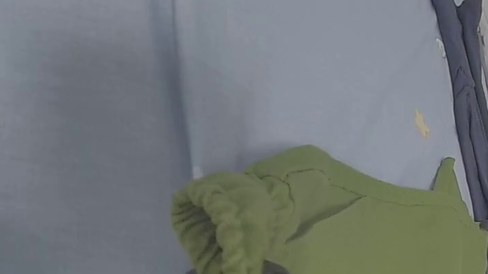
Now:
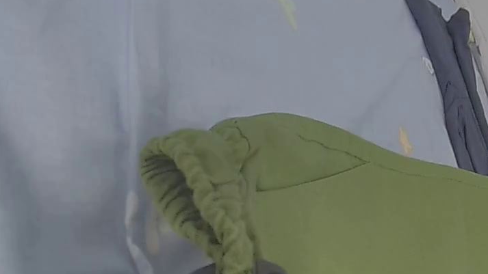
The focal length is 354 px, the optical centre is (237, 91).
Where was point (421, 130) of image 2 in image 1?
[433, 114]
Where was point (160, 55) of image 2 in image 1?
out of view
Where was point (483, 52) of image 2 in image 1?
[487, 43]
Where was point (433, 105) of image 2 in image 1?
[444, 90]
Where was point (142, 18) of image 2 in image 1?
out of view
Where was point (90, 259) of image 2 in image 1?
[66, 255]
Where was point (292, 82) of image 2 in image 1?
[320, 43]
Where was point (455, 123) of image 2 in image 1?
[463, 111]
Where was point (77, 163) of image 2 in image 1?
[55, 119]
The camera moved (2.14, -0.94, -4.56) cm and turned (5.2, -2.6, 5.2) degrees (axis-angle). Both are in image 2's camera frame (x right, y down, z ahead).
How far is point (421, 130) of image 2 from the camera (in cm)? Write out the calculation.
Same point in image 1: (433, 114)
Lens distortion: too large to triangulate
Depth by eye ≈ 43.1 cm
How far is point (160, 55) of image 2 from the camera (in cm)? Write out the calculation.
Same point in image 1: out of view, so can't triangulate
Depth by eye ≈ 21.3 cm
